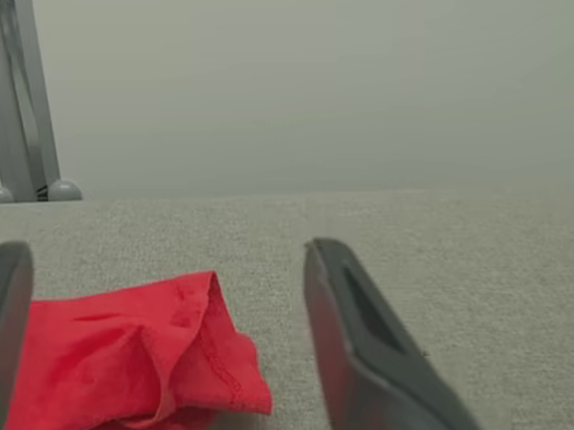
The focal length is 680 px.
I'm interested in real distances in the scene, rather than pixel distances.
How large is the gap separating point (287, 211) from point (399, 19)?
0.316 metres

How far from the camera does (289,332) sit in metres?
0.336

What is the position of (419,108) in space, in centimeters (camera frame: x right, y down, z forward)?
(13.3, -11.1, 74.3)

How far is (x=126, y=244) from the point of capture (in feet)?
1.343

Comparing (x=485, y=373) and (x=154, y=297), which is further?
(x=485, y=373)

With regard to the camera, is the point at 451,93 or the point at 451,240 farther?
the point at 451,93

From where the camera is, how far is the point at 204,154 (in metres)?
0.755

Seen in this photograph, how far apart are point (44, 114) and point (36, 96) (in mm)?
22

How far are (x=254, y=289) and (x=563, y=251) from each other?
0.185m

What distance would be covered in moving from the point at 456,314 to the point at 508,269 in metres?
0.061

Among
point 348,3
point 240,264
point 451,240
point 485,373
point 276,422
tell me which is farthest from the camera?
point 348,3

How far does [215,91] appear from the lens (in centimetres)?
72.0

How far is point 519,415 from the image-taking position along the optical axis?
0.300m

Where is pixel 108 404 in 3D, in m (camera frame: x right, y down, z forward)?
(-0.064, 0.068, 0.235)

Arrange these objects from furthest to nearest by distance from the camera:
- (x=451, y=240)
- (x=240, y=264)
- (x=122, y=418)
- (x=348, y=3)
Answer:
(x=348, y=3) → (x=451, y=240) → (x=240, y=264) → (x=122, y=418)

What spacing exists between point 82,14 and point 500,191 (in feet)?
1.416

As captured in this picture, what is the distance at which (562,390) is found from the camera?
1.038 feet

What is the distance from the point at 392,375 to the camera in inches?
3.25

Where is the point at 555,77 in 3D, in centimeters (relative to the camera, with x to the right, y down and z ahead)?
(26.1, -13.8, 73.1)

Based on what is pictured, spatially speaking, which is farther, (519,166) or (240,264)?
(519,166)

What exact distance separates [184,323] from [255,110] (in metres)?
0.501

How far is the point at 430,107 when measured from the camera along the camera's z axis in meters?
0.742

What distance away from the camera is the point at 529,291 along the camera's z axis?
15.09 inches
